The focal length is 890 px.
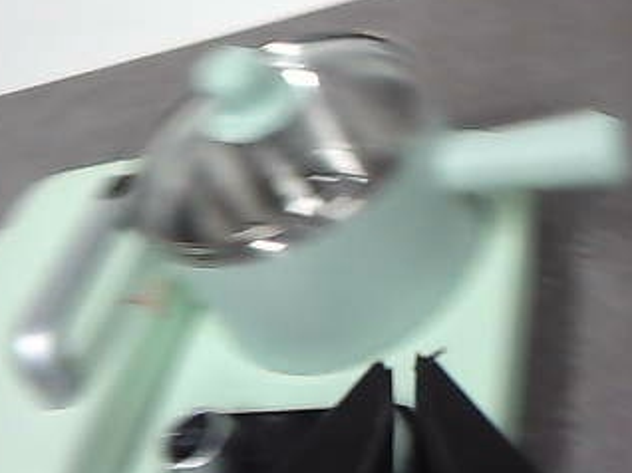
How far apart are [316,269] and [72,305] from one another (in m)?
0.14

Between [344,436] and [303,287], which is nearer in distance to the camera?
[344,436]

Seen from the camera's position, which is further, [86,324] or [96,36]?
[96,36]

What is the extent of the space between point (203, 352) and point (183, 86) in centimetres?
43.1

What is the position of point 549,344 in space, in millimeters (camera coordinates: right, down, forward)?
(119, 55, 452)

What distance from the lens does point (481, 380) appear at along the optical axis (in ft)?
1.27

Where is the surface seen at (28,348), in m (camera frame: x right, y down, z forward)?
(-0.133, 0.052, 0.440)

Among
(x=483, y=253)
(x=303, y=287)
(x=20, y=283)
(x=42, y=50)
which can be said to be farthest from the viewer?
(x=42, y=50)

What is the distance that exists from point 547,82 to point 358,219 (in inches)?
11.32

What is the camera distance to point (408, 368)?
0.41 metres

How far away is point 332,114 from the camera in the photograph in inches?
18.02

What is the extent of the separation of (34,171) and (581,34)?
0.52 m

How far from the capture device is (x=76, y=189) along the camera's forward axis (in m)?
0.60

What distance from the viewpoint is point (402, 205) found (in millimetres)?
391

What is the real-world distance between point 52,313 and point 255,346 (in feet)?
0.32

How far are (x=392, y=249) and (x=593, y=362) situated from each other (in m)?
0.12

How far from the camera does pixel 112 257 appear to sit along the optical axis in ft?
1.59

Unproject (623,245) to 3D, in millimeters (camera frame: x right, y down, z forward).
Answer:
(166, 5, 474)

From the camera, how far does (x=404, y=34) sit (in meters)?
0.74

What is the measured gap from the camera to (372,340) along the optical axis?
16.52 inches

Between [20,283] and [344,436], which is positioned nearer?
[344,436]

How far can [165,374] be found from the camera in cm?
48.0

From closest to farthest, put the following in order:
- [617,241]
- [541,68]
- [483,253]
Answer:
[483,253]
[617,241]
[541,68]
